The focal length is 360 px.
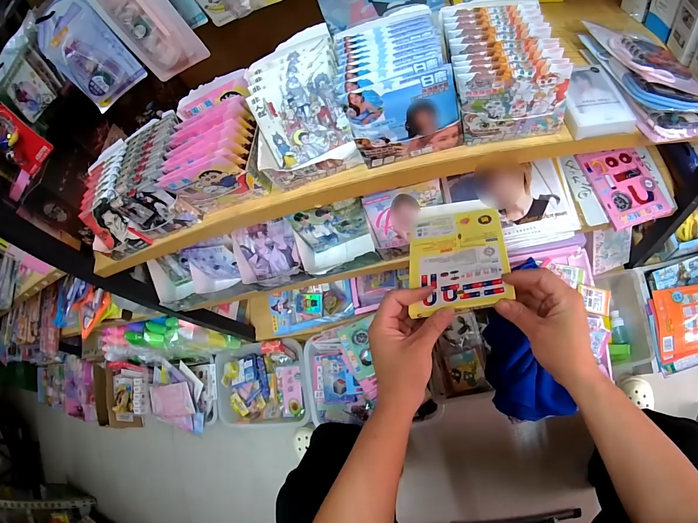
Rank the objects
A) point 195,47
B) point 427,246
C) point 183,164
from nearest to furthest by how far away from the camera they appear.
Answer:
point 195,47 → point 183,164 → point 427,246

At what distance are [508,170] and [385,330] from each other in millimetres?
279

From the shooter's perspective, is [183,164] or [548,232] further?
[548,232]

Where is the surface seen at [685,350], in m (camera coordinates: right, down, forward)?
(0.670, 0.192, 0.486)

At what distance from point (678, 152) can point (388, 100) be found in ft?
1.673

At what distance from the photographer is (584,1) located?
33.6cm

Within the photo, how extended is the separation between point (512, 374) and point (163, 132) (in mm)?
547

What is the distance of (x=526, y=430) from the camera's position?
683 millimetres

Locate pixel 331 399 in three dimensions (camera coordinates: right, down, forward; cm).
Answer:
(-5.1, 30.5, 77.9)

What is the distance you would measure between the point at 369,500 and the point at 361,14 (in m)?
0.495

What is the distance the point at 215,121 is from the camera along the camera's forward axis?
0.314 metres

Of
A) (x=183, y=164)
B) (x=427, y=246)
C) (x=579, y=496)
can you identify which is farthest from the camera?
(x=579, y=496)

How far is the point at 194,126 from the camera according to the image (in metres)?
0.323

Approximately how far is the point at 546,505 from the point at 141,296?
0.974 meters

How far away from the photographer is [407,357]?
0.322m

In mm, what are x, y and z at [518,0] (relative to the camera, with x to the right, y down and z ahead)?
(131, -239, 238)

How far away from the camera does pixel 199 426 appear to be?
890 millimetres

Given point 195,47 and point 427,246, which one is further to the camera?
point 427,246

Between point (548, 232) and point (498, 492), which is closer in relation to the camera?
point (548, 232)

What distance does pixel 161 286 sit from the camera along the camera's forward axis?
625 mm

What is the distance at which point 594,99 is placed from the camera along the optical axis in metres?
0.247

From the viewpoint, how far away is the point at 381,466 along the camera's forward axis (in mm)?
298

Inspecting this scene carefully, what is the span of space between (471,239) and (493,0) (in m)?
0.254
